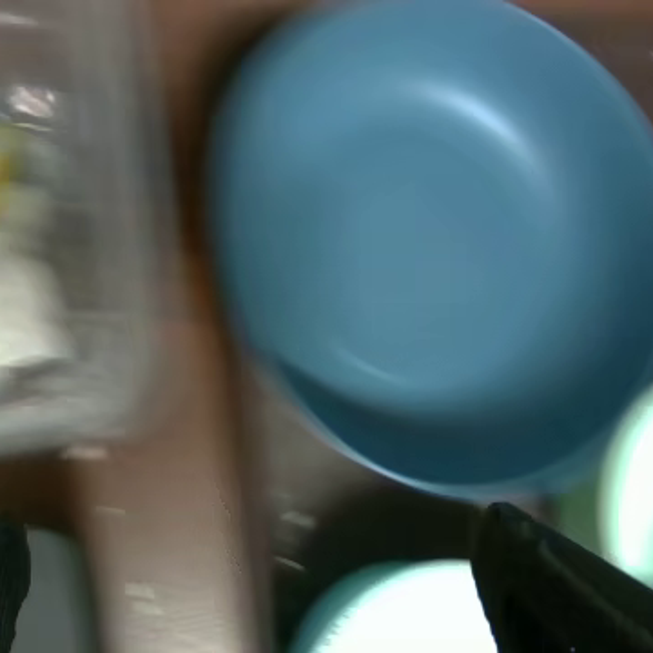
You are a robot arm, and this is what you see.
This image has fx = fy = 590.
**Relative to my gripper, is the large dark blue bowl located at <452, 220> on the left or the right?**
Right.

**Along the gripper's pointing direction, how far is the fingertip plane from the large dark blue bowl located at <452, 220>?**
Roughly 203 mm.

